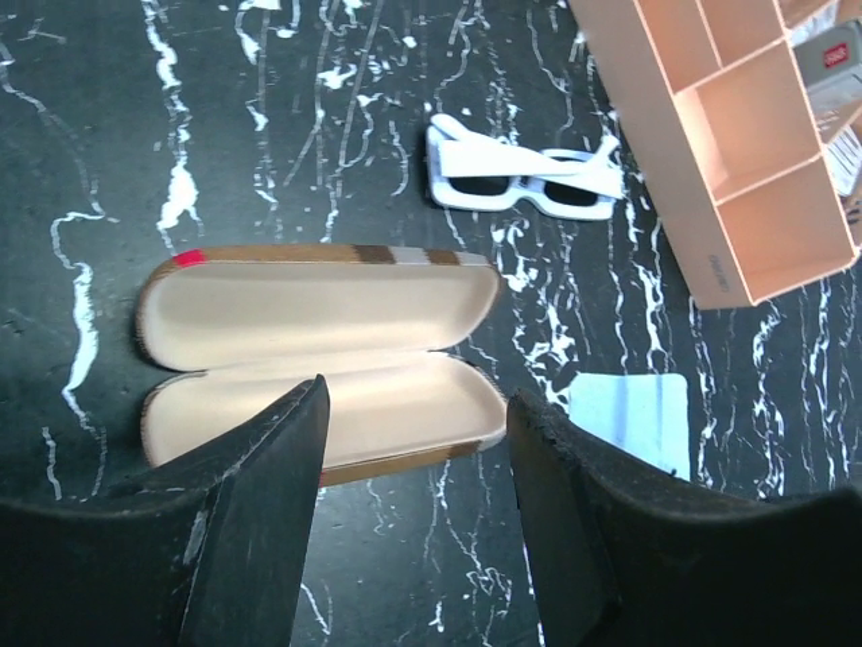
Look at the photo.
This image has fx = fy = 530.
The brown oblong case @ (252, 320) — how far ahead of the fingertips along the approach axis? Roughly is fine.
0.06 m.
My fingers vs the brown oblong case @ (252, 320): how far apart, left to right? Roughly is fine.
0.07 m left.
